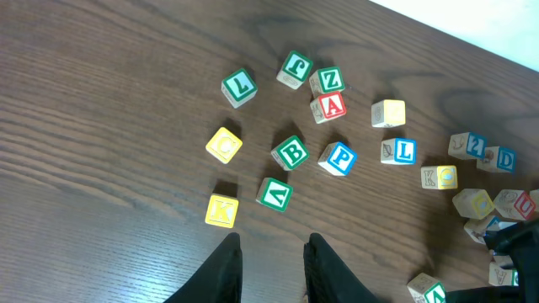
To grab the red-faced cube seen at (328, 108), do I steer left or right? -> I'd say right.
Up or down from the gripper's aim in the wrist cam: how far to the green-faced cube seen at (238, 85), in meters? -> Roughly 0.004 metres up.
By how much should the gripper move forward to bring its tips level with the red-faced cube seen at (328, 108), in meters? -> Roughly 0.245 metres ahead of the tips.
How far back from the lens is the green-faced cube seen at (238, 85), in meters? -> I'd say 0.306 metres.
How much approach distance remains between the fingertips and the yellow cube seen at (223, 146), in meters? -> Close to 0.198 metres.
My fingers vs the green-faced cube seen at (238, 85): how far apart, left to right, in meters? -> Should be 0.037 metres left.
